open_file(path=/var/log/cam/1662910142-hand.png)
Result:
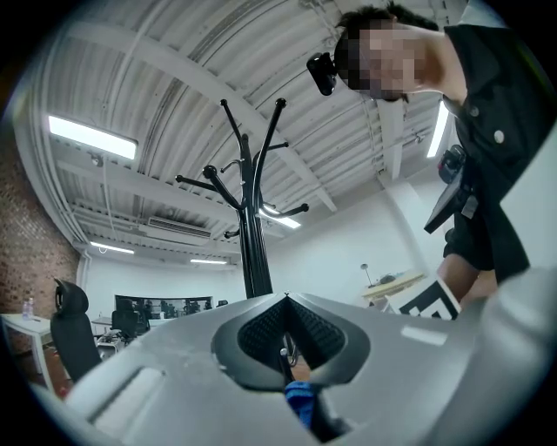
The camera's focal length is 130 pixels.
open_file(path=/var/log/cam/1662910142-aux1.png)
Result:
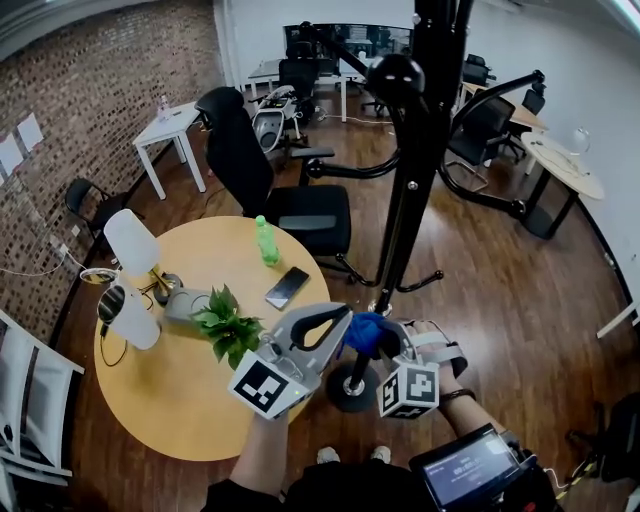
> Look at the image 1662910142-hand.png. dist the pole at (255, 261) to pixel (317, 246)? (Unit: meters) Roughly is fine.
3.4 metres
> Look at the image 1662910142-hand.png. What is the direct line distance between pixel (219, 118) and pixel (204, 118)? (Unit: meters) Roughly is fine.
0.2 metres
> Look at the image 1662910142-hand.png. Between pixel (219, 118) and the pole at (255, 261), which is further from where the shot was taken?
pixel (219, 118)
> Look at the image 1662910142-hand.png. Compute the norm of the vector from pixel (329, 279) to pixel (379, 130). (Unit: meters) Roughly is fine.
3.3 metres
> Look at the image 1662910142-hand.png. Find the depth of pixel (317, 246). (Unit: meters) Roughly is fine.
3.4 metres
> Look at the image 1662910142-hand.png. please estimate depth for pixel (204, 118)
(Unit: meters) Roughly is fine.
1.1 metres
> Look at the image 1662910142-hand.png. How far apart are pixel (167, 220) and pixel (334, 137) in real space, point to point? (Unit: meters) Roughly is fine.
3.5 metres
